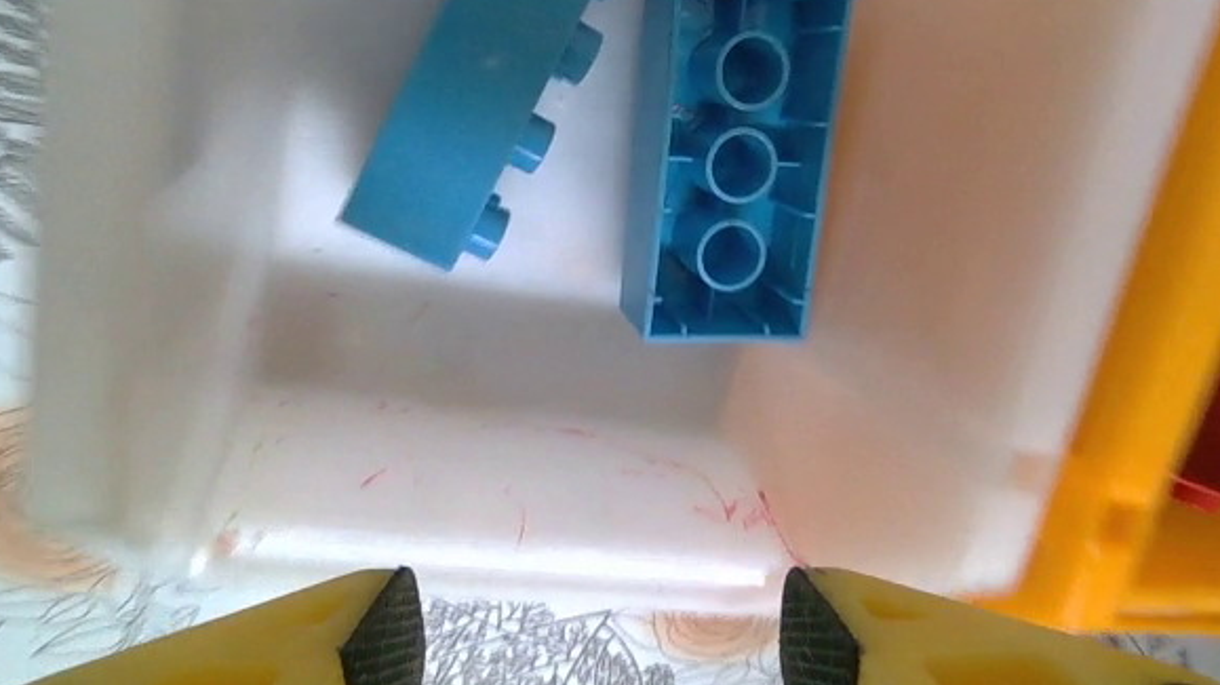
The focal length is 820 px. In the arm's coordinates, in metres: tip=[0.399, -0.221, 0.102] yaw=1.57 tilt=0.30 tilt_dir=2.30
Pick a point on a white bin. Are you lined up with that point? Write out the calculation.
White bin: pixel (538, 433)
Where the gripper would land: (509, 377)
Error right in the picture: about 0.005 m
Error up in the picture: about -0.011 m
Picture right, in the arm's axes = (cos(yaw), sin(yaw)) = (cos(1.57), sin(1.57)) = (0.001, 1.000)
Picture up, in the arm's axes = (-sin(yaw), cos(yaw)) = (-1.000, 0.001)
Move = error right * picture right + error up * picture up = 0.005 * (0.001, 1.000) + (-0.011) * (-1.000, 0.001) = (0.011, 0.005) m
New position = tip + move = (0.399, -0.221) + (0.011, 0.005) = (0.410, -0.216) m
Distance to move = sqrt(0.011^2 + 0.005^2) = 0.012 m
Lined up (within 0.02 m)? 0.012 < 0.02, so yes
